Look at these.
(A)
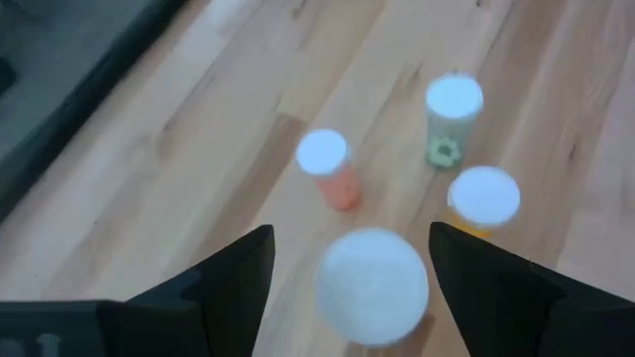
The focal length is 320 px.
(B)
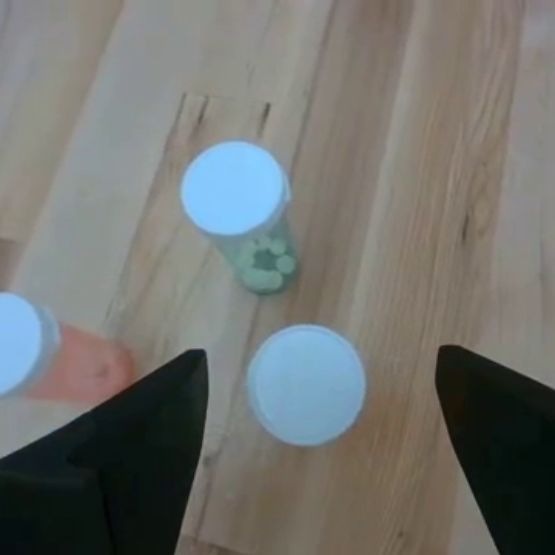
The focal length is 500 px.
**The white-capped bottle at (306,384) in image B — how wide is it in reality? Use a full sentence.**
The span of the white-capped bottle at (306,384) in image B from edge to edge is 2.6 cm.

